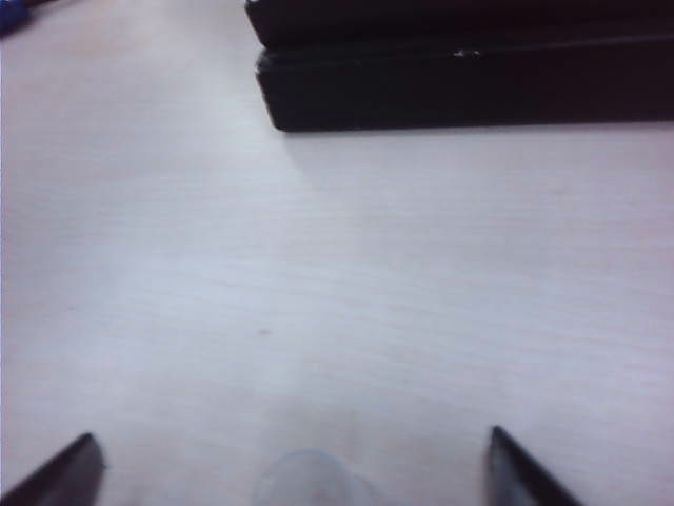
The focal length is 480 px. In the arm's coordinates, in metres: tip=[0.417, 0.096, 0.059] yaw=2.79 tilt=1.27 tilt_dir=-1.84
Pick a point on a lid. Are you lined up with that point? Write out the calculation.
Lid: pixel (308, 480)
Where the gripper would land if lowered vertically: (328, 471)
Error right in the picture: about -0.005 m
Error up in the picture: about -0.002 m
Picture right, in the arm's axes = (cos(yaw), sin(yaw)) = (cos(2.79), sin(2.79)) = (-0.939, 0.344)
Picture up, in the arm's axes = (-sin(yaw), cos(yaw)) = (-0.344, -0.939)
Move = error right * picture right + error up * picture up = -0.005 * (-0.939, 0.344) + (-0.002) * (-0.344, -0.939) = (0.005, 0.000) m
Target = tip + move = (0.417, 0.096) + (0.005, 0.000) = (0.422, 0.096) m
Distance to move = sqrt(0.005^2 + 0.000^2) = 0.005 m
Lined up (within 0.02 m)? 0.005 < 0.02, so yes
